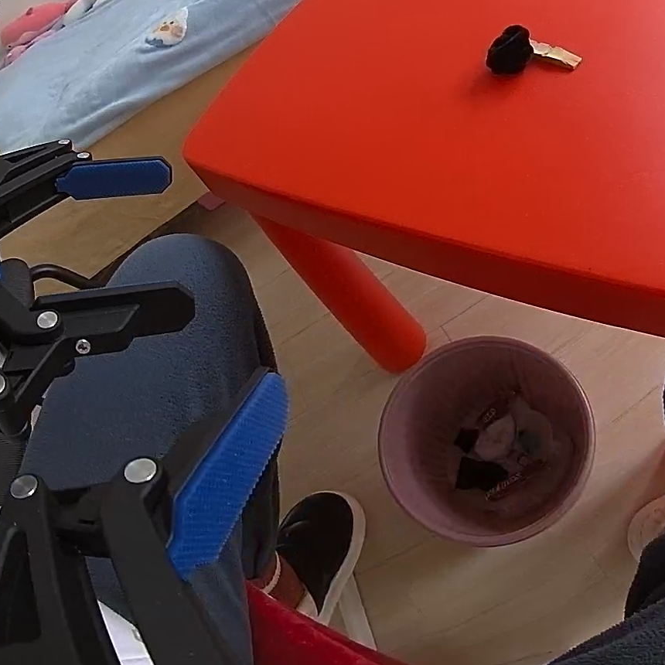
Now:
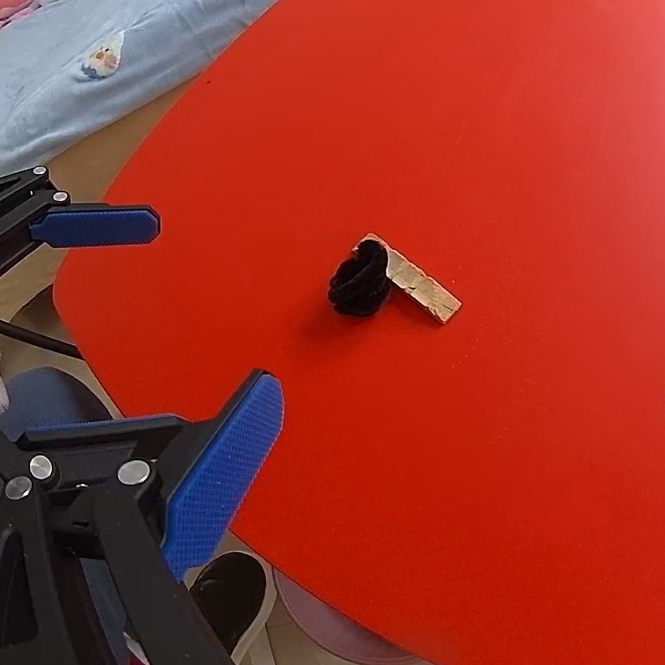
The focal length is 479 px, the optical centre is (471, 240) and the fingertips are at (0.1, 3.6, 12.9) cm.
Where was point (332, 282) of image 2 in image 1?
[488, 51]
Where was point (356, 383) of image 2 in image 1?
[520, 109]
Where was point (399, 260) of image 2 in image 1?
[531, 41]
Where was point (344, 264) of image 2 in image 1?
[495, 41]
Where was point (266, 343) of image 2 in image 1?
[436, 109]
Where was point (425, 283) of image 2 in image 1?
[554, 50]
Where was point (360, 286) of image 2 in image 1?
[514, 44]
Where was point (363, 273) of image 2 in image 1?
[513, 39]
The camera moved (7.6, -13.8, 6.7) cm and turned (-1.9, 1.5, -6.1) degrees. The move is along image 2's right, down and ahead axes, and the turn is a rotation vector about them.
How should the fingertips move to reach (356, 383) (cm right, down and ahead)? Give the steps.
Same point in image 1: (520, 109)
Lens distortion: small
Corrected for the turn = (520, 109) rotated by (1.9, -1.5, 6.1) degrees = (522, 98)
Shift in y = 98 − 383 = -285 px
Pixels from centre = 98 − 240 = -142 px
Depth = (focal length × move down − pixels from centre × move ahead) / shift = (479 × (-13.8) − (-142) × 6.7) / (-285) = (-6610.2 − (-951.4)) / (-285) = -5658.8 / (-285) = 19.9 cm
Right of the camera ≈ -5.0 cm
Down from the camera ≈ 6.3 cm
Offset = (right, down, depth) − fingertips = (-5.0, 6.3, 19.9) − (0.1, 3.6, 12.9) = (-5.1, 2.7, 7.0) cm
Between the fingers? no
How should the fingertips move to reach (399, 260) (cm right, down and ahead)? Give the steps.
Same point in image 1: (531, 41)
Lens distortion: too large to triangulate
Estimated depth ≈ 21.1 cm
Right of the camera = (x − centre x) × depth / focal length = (399 − 471) × 21.1 / 479 = -3.2 cm
Down from the camera = (y − centre y) × depth / focal length = (260 − 240) × 21.1 / 479 = 0.9 cm
Offset = (right, down, depth) − fingertips = (-3.2, 0.9, 21.1) − (0.1, 3.6, 12.9) = (-3.3, -2.7, 8.2) cm
Between the fingers? no
